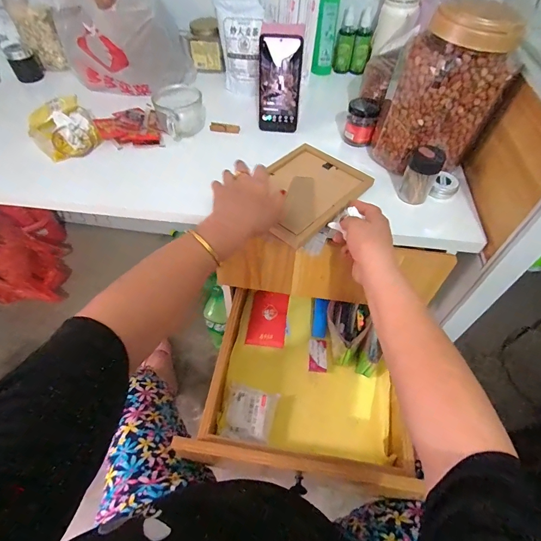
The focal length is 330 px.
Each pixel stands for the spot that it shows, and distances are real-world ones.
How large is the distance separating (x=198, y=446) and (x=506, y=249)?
1.731 ft

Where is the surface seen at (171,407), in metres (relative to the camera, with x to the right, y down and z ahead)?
(-0.208, 0.289, 0.703)

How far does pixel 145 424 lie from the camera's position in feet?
2.009

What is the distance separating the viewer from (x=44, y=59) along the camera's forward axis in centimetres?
82.6

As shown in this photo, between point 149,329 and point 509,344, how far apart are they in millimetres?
1379

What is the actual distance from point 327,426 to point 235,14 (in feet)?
2.810

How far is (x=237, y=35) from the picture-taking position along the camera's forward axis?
0.714m

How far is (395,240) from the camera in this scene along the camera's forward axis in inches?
21.04

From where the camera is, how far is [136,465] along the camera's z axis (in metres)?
0.542

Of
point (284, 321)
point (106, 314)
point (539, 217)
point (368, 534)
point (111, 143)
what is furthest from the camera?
point (284, 321)

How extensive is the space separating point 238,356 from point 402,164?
488mm

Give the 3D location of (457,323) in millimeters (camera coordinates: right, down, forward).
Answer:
(334, 95, 594)

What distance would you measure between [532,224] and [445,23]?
0.294m

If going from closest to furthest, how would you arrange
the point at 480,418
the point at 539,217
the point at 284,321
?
the point at 480,418 < the point at 539,217 < the point at 284,321

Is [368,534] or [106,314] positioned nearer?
[106,314]

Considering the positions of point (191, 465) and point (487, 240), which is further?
point (191, 465)

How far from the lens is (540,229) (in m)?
0.414

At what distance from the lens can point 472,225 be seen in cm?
52.4

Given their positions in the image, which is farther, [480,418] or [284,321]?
[284,321]

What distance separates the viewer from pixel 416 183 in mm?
536

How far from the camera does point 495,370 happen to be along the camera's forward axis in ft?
4.251

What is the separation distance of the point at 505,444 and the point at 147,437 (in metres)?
0.539

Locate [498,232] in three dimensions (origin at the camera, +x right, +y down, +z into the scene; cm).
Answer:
(33.5, -5.5, 48.8)
